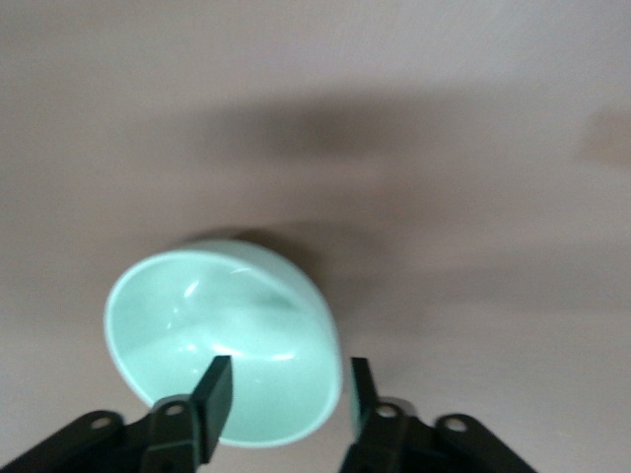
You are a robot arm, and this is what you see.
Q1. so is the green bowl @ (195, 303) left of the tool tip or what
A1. yes

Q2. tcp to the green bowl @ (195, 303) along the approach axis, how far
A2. About 8.5 cm along the axis.

